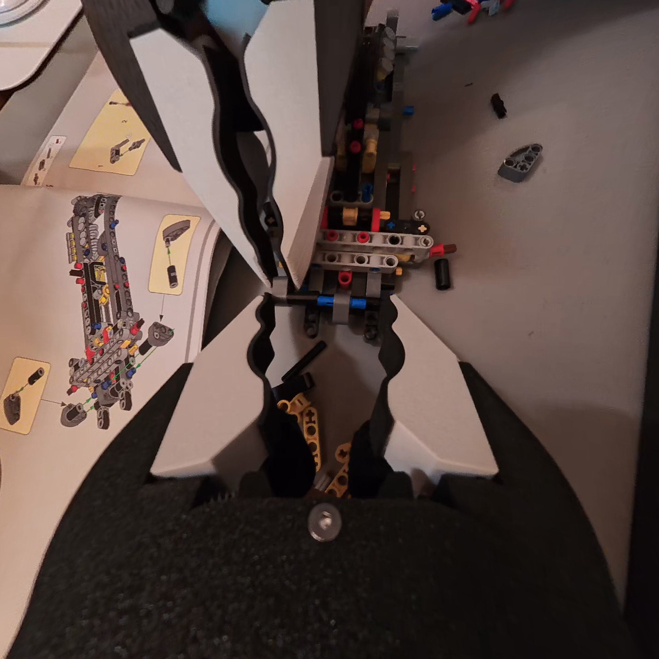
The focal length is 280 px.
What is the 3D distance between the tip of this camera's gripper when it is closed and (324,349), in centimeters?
2.6

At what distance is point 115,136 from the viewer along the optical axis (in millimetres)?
211

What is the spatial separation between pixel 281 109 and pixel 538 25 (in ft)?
0.79

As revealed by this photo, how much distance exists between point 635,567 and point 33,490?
0.29 m

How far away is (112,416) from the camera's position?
154 mm

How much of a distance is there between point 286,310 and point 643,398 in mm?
185

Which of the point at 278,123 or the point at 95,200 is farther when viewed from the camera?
the point at 95,200

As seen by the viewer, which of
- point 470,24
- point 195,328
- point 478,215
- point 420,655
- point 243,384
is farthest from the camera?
point 470,24

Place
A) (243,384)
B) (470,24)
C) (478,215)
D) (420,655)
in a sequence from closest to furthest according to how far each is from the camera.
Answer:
1. (420,655)
2. (243,384)
3. (478,215)
4. (470,24)

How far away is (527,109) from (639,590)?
0.26 m

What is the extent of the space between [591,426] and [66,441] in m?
0.28

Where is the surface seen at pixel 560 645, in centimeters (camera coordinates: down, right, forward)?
(4.3, 3.1, 3.8)

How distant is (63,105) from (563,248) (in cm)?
39.5

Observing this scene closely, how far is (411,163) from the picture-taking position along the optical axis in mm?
177

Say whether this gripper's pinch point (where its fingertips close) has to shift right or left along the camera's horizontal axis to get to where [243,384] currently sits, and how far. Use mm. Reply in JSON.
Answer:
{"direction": "left", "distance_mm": 26}

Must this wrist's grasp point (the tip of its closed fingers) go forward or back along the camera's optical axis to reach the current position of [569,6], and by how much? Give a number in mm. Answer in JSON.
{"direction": "forward", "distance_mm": 47}

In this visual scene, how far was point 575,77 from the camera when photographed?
0.18m

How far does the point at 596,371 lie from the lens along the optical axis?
0.14 metres

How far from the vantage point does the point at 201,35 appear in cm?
10.0

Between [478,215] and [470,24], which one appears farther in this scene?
[470,24]

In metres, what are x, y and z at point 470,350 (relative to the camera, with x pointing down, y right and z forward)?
(0.011, 0.076, 0.148)

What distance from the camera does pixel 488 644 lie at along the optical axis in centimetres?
3.8

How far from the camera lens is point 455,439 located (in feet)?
0.22

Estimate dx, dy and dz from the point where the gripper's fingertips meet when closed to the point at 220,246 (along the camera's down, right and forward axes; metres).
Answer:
(-0.034, -0.063, 0.007)

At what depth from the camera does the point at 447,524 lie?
0.05 meters

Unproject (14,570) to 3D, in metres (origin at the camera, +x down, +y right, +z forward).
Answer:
(0.125, -0.163, 0.143)
